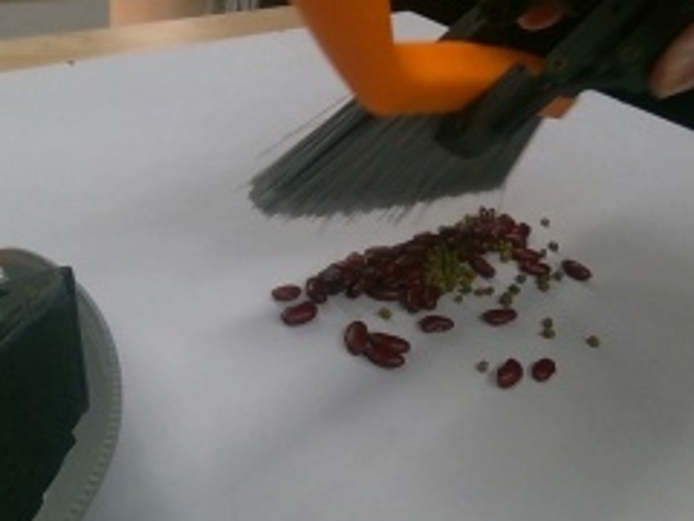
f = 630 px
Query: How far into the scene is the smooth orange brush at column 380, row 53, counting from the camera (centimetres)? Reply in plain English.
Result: About 18.2 cm from the camera.
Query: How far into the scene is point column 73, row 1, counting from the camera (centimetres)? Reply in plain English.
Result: About 151.8 cm from the camera.
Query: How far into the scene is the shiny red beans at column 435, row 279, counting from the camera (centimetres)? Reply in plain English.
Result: About 30.0 cm from the camera.
